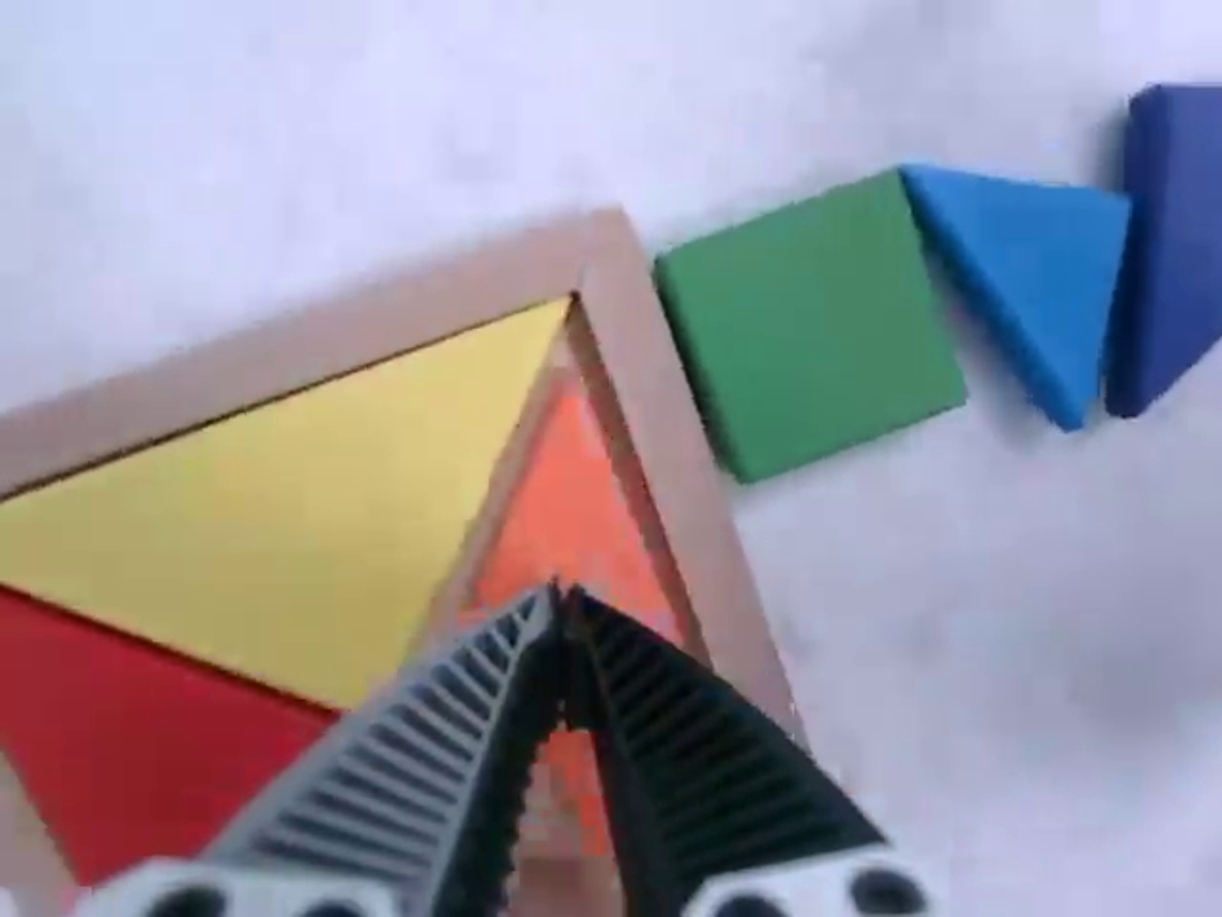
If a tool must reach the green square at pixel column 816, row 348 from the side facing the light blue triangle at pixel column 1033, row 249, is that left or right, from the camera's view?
right
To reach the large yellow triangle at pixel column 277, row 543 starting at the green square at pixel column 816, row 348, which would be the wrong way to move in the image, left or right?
right
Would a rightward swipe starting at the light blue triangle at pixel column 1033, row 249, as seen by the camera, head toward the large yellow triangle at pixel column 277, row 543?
no
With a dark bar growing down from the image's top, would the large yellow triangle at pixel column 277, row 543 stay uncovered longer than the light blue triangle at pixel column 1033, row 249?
yes
